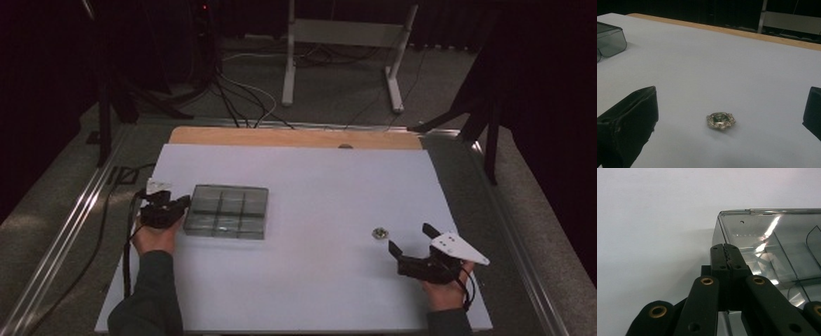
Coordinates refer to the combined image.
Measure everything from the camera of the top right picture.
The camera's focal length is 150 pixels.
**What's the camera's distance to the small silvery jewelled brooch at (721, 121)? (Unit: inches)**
Roughly 7.1 in.

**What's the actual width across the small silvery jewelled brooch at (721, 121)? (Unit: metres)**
My estimate is 0.035 m.

